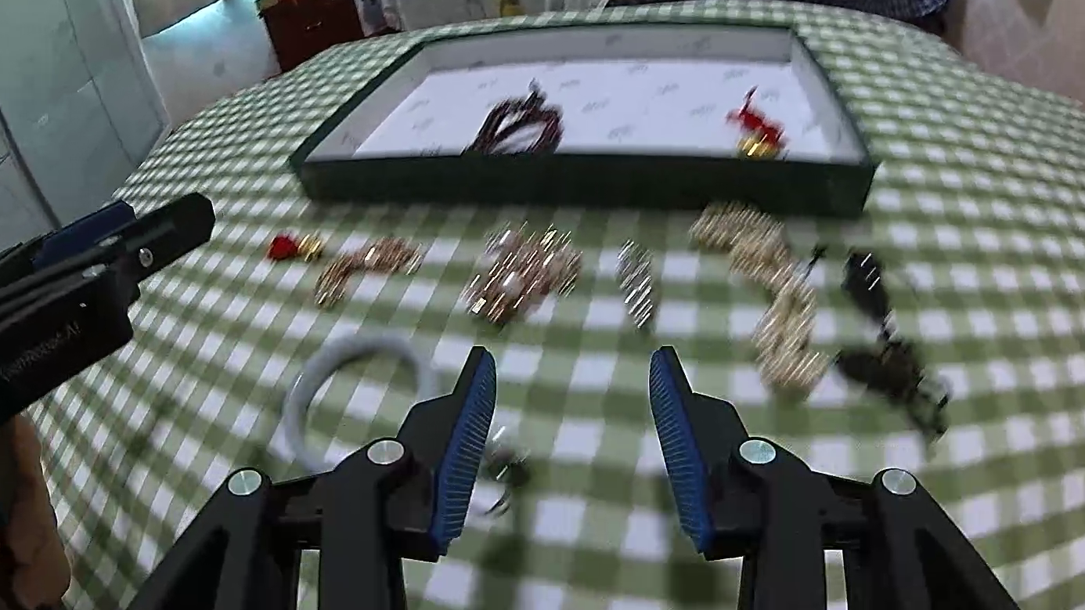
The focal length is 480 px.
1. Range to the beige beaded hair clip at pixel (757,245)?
roughly 19.7cm
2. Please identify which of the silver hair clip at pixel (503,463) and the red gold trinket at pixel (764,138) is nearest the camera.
the silver hair clip
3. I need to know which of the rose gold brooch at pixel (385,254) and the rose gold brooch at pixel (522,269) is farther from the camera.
the rose gold brooch at pixel (385,254)
